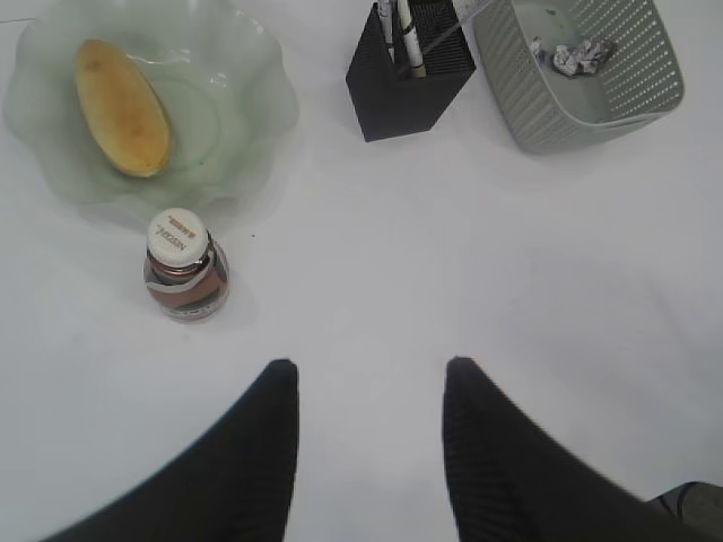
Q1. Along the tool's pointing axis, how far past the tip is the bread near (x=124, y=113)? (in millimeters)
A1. Roughly 330 millimeters.

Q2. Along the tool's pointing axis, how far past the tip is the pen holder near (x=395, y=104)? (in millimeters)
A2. Roughly 391 millimeters.

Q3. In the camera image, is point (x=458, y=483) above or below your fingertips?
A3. Point (x=458, y=483) appears below the fingertips in the camera image.

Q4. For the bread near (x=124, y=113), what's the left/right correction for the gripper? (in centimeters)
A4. Roughly 18 centimeters left.

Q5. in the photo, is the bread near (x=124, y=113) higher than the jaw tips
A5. Yes.

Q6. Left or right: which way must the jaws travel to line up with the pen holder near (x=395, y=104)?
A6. For the pen holder near (x=395, y=104), it's right.

